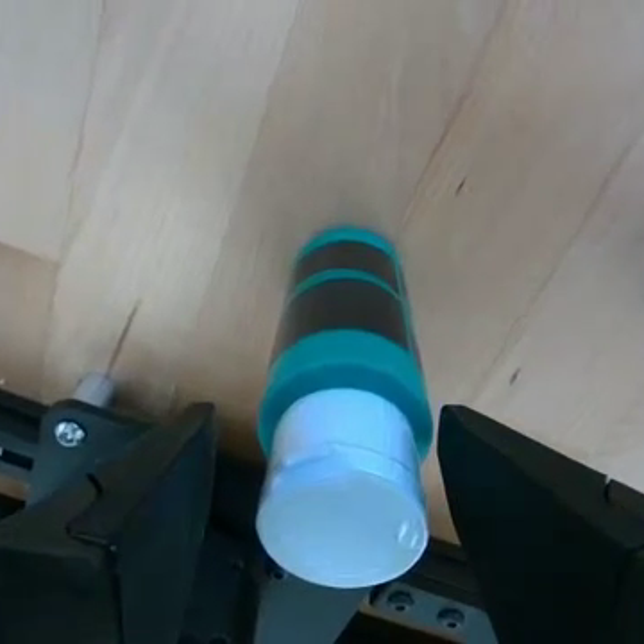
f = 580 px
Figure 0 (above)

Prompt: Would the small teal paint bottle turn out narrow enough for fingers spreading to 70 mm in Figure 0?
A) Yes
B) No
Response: A) Yes

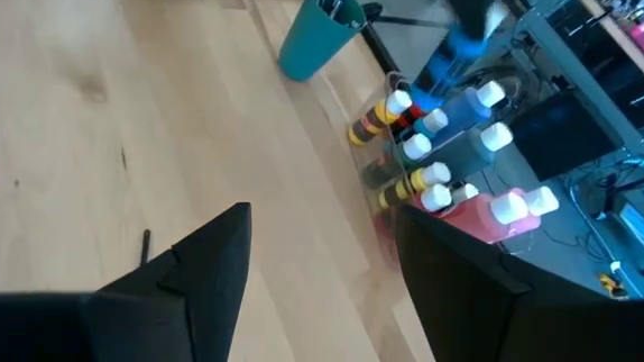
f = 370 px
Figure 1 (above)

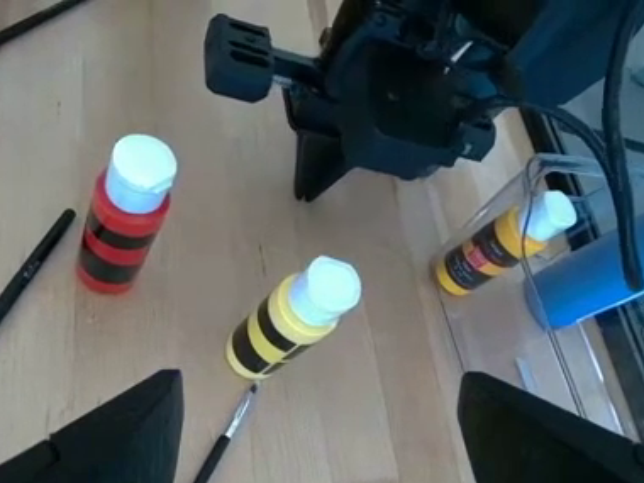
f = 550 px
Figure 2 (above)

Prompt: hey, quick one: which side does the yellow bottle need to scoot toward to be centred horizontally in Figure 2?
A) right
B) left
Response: B) left

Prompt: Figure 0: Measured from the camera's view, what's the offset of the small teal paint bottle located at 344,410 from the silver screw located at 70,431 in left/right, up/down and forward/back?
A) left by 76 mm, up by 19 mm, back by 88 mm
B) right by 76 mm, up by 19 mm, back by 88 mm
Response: B) right by 76 mm, up by 19 mm, back by 88 mm

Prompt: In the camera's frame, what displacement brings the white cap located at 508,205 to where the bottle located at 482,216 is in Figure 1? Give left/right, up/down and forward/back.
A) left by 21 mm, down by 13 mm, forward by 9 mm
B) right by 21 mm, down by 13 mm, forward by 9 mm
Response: A) left by 21 mm, down by 13 mm, forward by 9 mm

